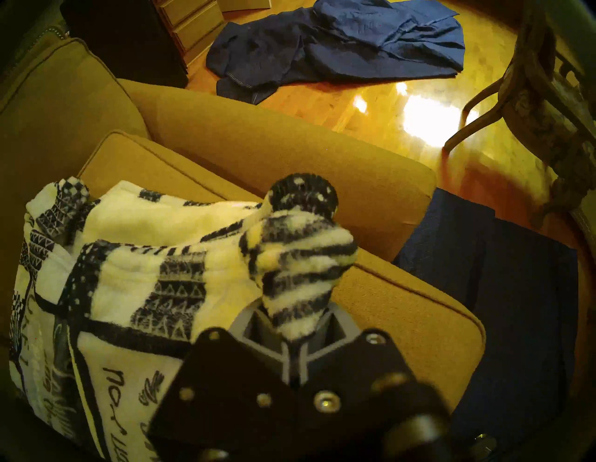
<question>Tell me the distance from the viewpoint to the glossy wooden floor at pixel (402, 112). Roughly is fine.</question>
<answer>approx. 113 cm</answer>
<question>distance the spot at pixel (444, 159) and the spot at pixel (365, 160)
Roughly is fine.</question>
<answer>approx. 96 cm</answer>
<question>Roughly how far is the sofa at pixel (290, 155) from the plain dark blue cloth at pixel (338, 48) in the actual scene? Roughly is fine.</question>
<answer>approx. 143 cm</answer>
<question>Compute the depth of the plain dark blue cloth at pixel (338, 48) in camera coordinates. Roughly is fine.</question>
<answer>approx. 131 cm</answer>
<question>what's the gap in depth from the spot at pixel (83, 100) to the spot at pixel (405, 109)
Roughly is fine.</question>
<answer>approx. 81 cm</answer>
